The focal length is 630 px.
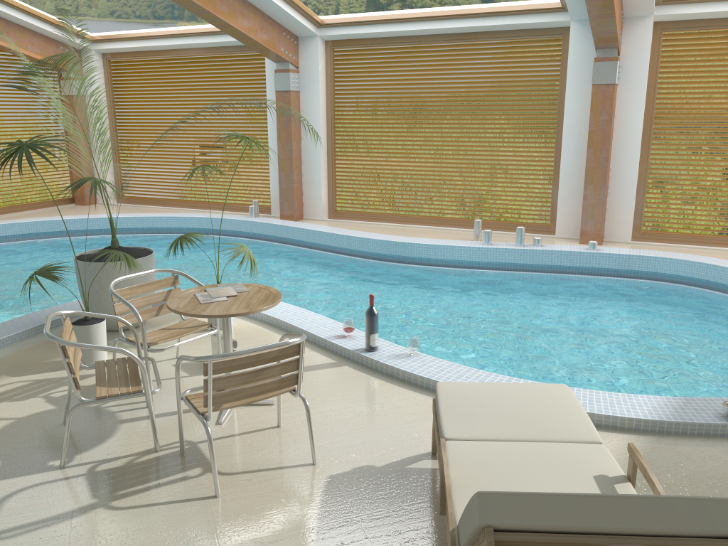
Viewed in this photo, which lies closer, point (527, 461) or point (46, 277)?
point (527, 461)

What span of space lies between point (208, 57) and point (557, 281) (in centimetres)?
777

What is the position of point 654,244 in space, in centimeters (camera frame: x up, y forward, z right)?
(41, 889, 410)

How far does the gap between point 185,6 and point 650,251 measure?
686cm

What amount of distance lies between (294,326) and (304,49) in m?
6.61

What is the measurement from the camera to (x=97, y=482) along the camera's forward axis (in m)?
3.23

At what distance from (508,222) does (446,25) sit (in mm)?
3186

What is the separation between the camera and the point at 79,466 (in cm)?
338

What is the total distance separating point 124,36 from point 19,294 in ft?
20.9

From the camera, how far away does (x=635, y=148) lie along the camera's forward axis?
344 inches

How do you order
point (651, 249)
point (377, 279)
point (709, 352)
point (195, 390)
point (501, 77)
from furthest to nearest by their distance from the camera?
point (501, 77)
point (651, 249)
point (377, 279)
point (709, 352)
point (195, 390)

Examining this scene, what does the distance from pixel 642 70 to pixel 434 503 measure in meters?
7.48

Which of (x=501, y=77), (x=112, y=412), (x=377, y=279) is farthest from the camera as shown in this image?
(x=501, y=77)

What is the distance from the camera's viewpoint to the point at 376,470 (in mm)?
3330

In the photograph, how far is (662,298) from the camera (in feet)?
23.9

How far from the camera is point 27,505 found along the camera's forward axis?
3039 mm

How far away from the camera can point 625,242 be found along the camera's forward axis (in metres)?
9.04

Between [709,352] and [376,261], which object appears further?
[376,261]

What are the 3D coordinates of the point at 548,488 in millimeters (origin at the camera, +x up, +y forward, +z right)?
(-819, 2394, 700)

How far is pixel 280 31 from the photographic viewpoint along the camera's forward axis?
32.7 feet

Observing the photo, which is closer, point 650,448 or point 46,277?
point 650,448

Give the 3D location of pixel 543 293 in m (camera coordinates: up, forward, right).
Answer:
(-0.24, 7.50, 2.14)

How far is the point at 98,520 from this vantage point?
293 cm
